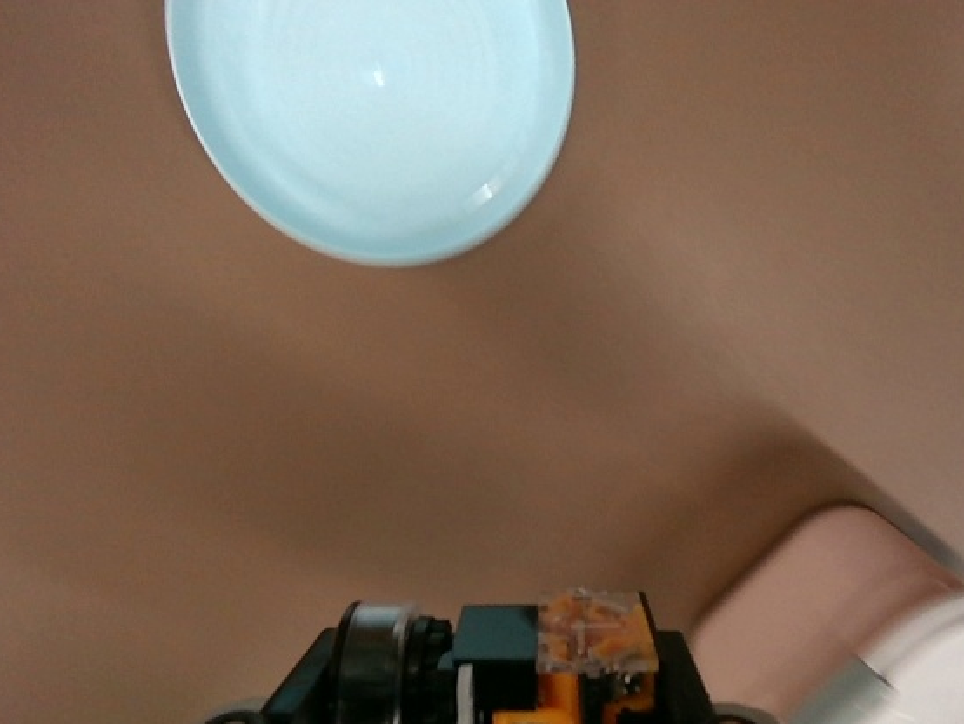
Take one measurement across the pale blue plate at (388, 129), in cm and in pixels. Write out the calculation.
Physical span ≈ 17.8 cm
Edge pixels: (197, 132), (564, 132)
Span in the image = 564 − 197 = 367 px
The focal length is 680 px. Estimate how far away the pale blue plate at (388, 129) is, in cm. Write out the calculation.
Depth = focal length × physical span ÷ span in the image = 680 × 17.8 ÷ 367 = 33.0 cm
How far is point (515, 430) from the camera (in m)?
0.445
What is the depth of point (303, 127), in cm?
33.4
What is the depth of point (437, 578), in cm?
48.8
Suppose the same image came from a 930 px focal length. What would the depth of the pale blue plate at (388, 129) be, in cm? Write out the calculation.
Depth = focal length × physical span ÷ span in the image = 930 × 17.8 ÷ 367 = 45.1 cm
